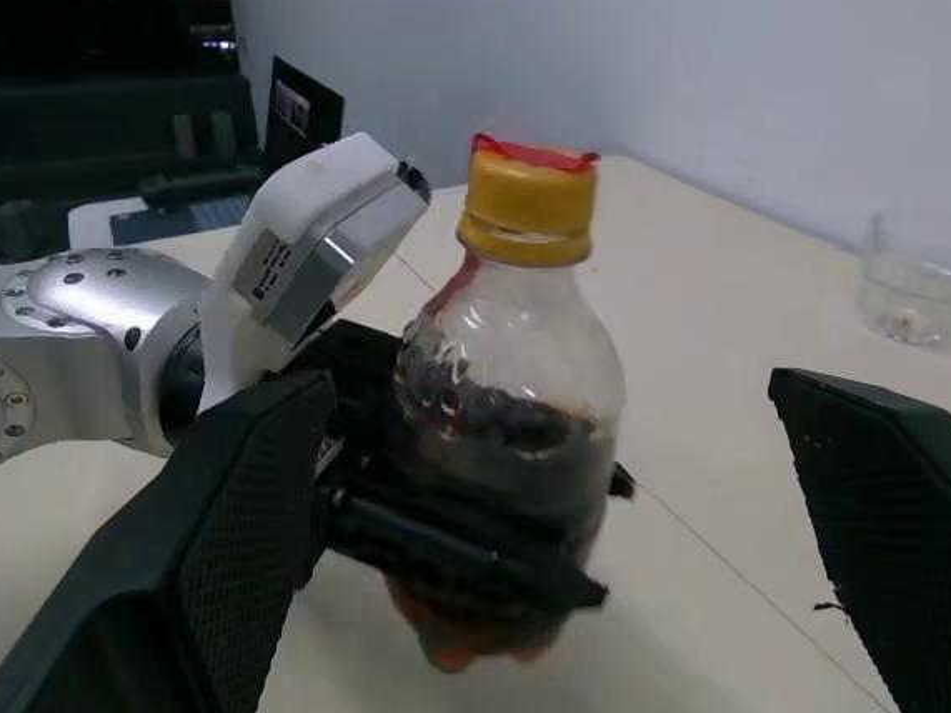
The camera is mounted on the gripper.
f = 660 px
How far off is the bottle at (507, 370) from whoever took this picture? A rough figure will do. 6 in.
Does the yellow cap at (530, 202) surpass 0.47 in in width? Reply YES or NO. YES.
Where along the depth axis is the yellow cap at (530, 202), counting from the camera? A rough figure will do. 5 in.
